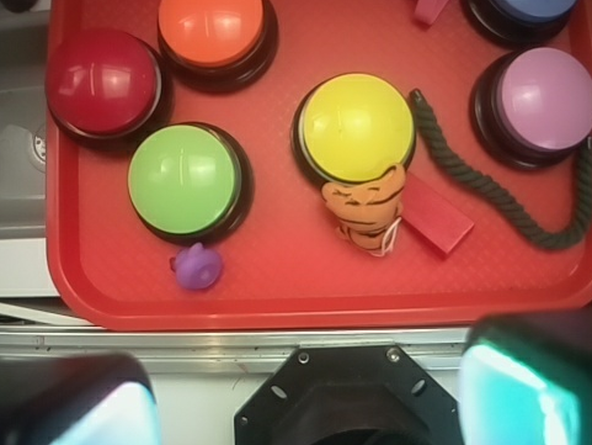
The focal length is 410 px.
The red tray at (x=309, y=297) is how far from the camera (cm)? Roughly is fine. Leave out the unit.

29

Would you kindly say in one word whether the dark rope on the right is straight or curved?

Curved

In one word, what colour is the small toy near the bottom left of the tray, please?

Purple

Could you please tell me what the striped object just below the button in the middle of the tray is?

A toy tiger

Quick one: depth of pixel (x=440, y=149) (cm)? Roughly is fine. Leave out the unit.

28

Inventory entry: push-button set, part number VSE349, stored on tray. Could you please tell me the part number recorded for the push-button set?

The part number is VSE349.

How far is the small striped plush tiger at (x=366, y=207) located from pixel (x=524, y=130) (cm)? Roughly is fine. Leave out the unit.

12

